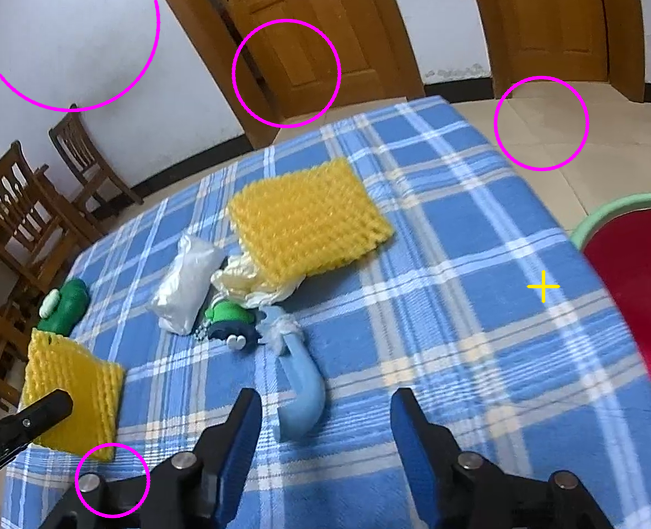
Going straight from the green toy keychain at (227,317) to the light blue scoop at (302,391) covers 2.7 in.
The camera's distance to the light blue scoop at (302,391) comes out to 5.6 in.
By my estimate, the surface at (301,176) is 7.3 in from the camera.
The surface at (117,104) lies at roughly 64.2 in from the camera.
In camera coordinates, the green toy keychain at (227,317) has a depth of 7.3 in.
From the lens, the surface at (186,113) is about 67.6 in away.
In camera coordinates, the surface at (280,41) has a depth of 63.9 in.
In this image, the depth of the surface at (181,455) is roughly 2.8 in.
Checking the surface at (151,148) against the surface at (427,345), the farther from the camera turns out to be the surface at (151,148).
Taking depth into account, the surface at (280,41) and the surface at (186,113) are 26.7 in apart.
